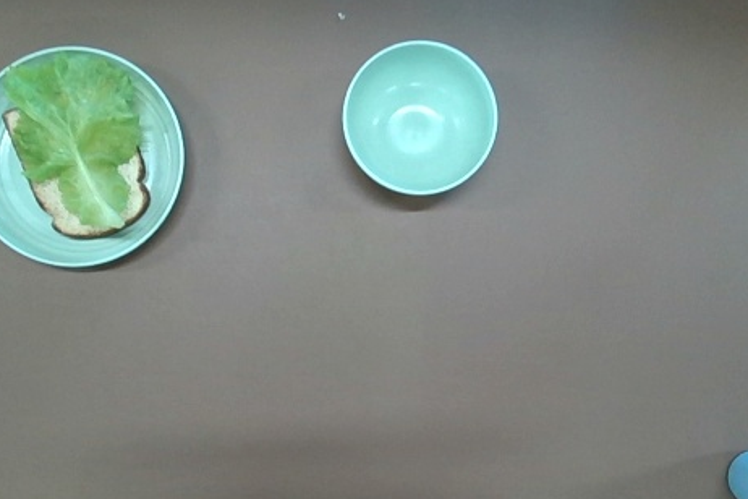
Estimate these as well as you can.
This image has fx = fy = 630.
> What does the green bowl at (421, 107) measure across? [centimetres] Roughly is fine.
14 centimeters.
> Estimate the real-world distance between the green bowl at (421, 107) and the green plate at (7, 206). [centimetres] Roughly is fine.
39 centimeters.
